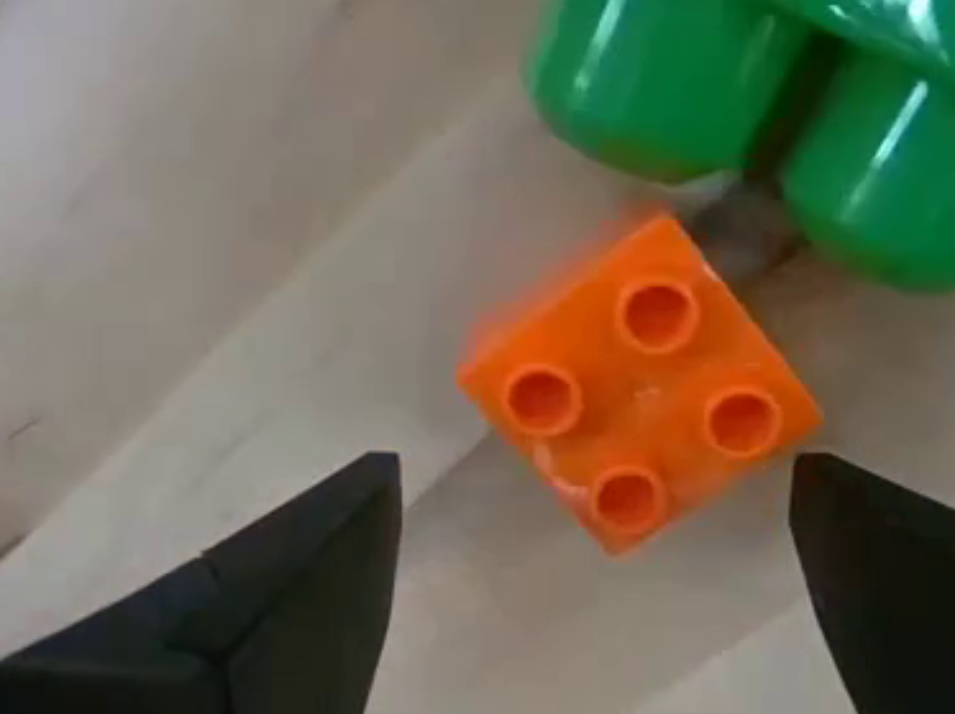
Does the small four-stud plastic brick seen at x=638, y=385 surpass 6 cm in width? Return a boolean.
false
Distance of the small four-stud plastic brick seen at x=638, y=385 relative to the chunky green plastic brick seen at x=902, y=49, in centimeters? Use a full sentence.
Between the chunky green plastic brick seen at x=902, y=49 and the small four-stud plastic brick seen at x=638, y=385, the distance is 4.4 cm.
